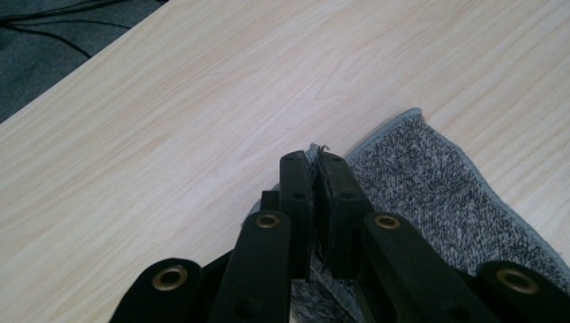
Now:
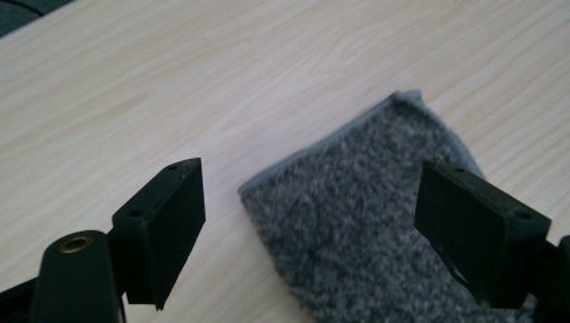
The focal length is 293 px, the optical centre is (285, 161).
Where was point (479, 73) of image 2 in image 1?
[480, 81]
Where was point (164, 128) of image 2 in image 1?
[190, 161]
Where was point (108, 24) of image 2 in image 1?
[131, 69]
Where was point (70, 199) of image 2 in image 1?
[117, 231]
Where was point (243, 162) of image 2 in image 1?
[263, 187]
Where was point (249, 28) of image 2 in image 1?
[257, 60]
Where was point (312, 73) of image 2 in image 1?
[318, 97]
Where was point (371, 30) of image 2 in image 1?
[371, 49]
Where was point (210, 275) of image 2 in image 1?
hidden
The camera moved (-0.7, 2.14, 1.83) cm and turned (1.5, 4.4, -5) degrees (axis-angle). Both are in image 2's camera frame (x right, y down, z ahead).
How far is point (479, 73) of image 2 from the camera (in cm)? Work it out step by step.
Match in image 1: (480, 81)
Lens distortion: small
With the camera's turn undone = (480, 81) rotated by (-1.5, -4.4, 5) degrees = (454, 108)
Shift in y = 108 − 73 = 35 px
Pixels from centre = 108 − 161 = -53 px
Depth = (focal length × move down − pixels from centre × move ahead) / shift = (293 × 2.14 − (-53) × 1.83) / 35 = (627.02 − (-96.99)) / 35 = 724.01 / 35 = 20.7 cm
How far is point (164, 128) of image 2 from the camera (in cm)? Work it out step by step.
Match in image 1: (190, 161)
Lens distortion: small
With the camera's turn undone = (190, 161) rotated by (-1.5, -4.4, 5) degrees = (165, 159)
Shift in y = 159 − 128 = 31 px
Pixels from centre = 159 − 161 = -2 px
Depth = (focal length × move down − pixels from centre × move ahead) / shift = (293 × 2.14 − (-2) × 1.83) / 31 = (627.02 − (-3.66)) / 31 = 630.68 / 31 = 20.3 cm
